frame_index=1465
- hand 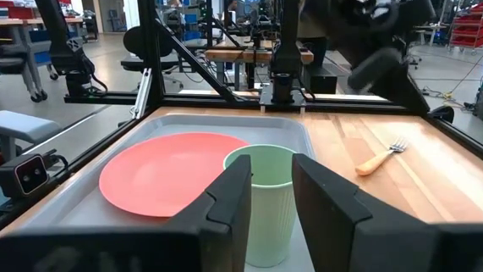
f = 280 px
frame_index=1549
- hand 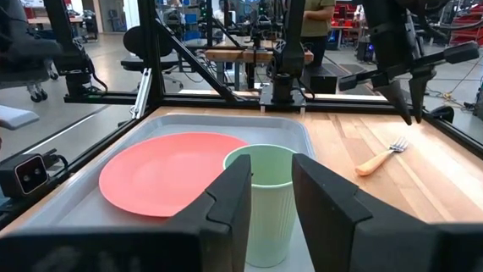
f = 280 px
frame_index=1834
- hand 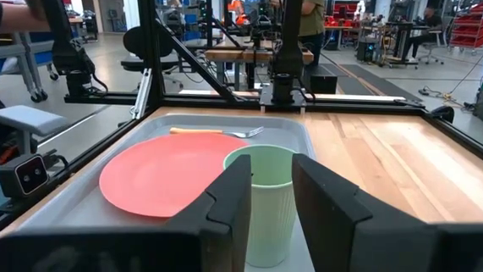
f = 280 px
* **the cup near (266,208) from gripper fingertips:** 15.8 centimeters
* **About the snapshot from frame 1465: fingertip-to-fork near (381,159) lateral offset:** right 22.3 centimeters
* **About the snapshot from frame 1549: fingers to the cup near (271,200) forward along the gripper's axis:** 11.2 centimeters
